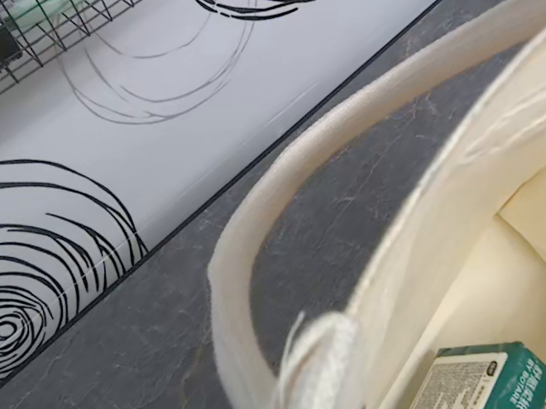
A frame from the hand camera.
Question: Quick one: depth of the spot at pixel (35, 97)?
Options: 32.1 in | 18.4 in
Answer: 18.4 in

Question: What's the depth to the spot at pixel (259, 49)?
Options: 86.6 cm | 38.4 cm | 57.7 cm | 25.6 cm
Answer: 57.7 cm

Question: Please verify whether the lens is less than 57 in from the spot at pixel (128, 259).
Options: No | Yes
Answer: Yes

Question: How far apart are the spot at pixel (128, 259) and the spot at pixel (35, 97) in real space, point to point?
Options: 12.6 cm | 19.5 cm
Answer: 19.5 cm

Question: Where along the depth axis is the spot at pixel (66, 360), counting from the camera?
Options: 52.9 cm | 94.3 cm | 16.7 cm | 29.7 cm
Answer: 52.9 cm

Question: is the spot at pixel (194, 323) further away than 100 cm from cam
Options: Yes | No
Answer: No

